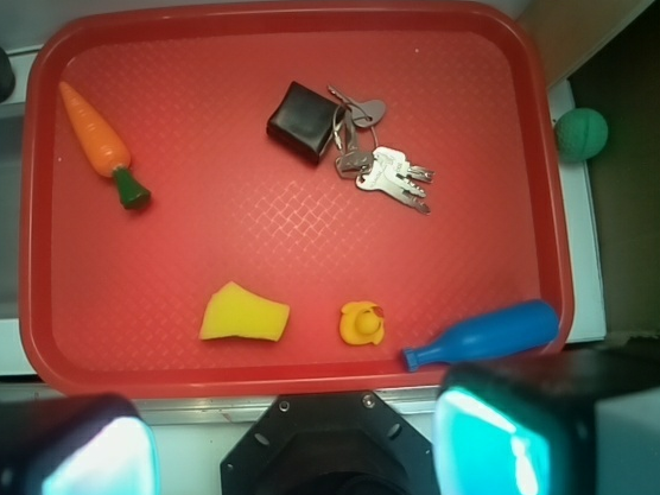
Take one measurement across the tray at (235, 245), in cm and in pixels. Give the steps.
True size ≈ 42.2 cm
Edge pixels: (21, 210), (560, 184)
Size in the image = √((560 - 21)² + (210 - 184)²) = 540 px
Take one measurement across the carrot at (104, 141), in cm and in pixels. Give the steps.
True size ≈ 2.9 cm
Edge pixels: (86, 155), (116, 134)
Size in the image = √((116 - 86)² + (155 - 134)²) = 37 px
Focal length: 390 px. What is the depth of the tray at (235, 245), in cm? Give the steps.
Distance = focal length · true size / size in the image = 390 · 42.2 / 540 = 30.5 cm
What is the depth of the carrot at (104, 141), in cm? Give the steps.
Distance = focal length · true size / size in the image = 390 · 2.9 / 37 = 30.6 cm
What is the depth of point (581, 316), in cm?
31.6
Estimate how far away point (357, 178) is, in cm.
31.0
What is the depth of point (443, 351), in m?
0.283
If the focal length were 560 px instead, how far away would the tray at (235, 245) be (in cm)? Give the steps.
Distance = focal length · true size / size in the image = 560 · 42.2 / 540 = 43.8 cm
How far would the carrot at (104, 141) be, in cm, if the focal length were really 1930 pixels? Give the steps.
Distance = focal length · true size / size in the image = 1930 · 2.9 / 37 = 151.3 cm
